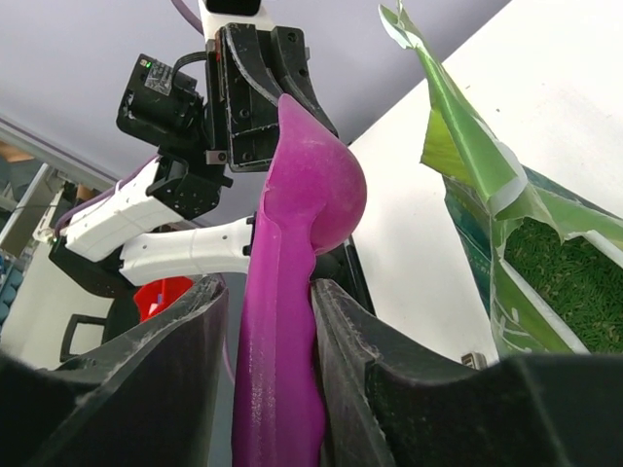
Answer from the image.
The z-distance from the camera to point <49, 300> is 100 in.
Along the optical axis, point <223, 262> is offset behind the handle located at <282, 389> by 17 in.
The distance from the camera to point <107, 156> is 29 in.
